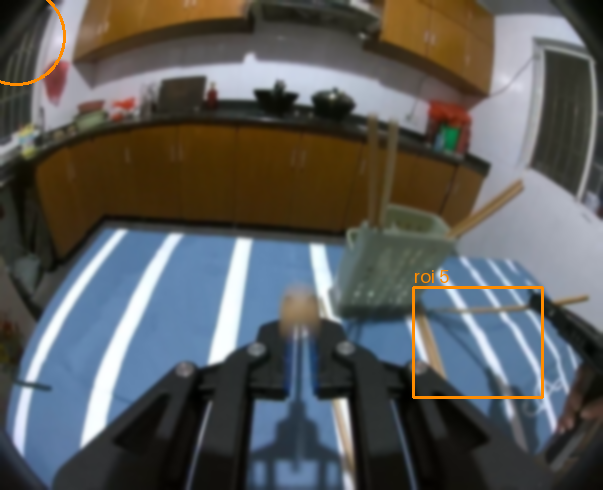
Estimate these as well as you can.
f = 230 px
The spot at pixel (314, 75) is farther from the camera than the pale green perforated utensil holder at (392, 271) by 121.3 centimeters.
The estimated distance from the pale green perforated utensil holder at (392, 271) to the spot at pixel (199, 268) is 27.3 centimeters.
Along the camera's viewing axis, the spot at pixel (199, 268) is 33.2 centimeters out.
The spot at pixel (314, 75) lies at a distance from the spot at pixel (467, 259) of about 171.6 centimeters.
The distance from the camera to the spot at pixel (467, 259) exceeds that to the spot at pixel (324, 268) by 11.4 centimeters.
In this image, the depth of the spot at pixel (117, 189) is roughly 128.0 centimeters.
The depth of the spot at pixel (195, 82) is 136.6 centimeters.
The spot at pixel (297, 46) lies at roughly 132.0 centimeters from the camera.
